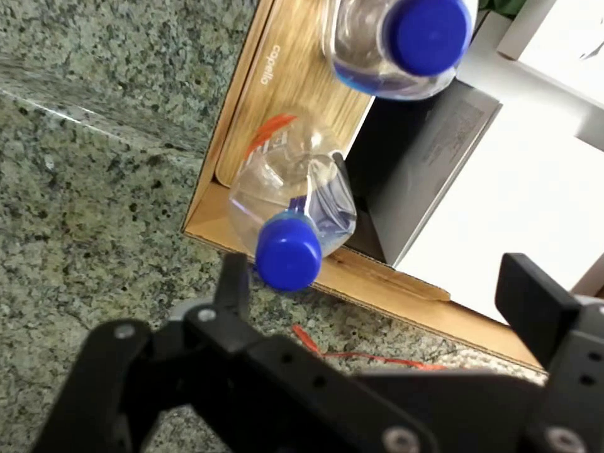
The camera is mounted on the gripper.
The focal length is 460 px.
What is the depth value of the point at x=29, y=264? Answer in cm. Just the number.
47.1
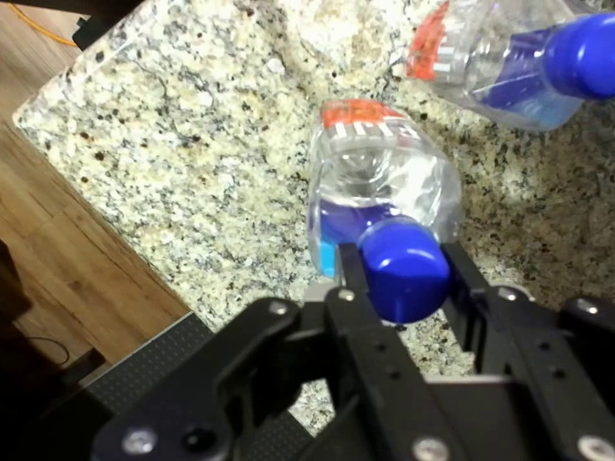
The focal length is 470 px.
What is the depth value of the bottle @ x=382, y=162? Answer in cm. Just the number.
19.0
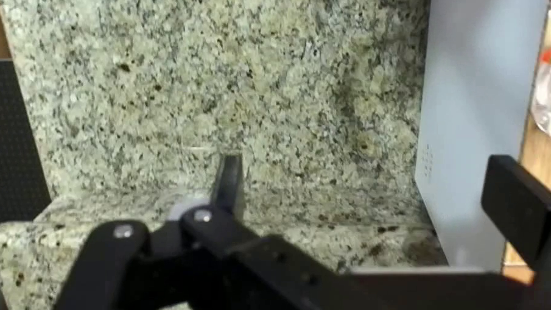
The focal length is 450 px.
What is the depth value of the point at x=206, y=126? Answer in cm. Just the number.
51.9
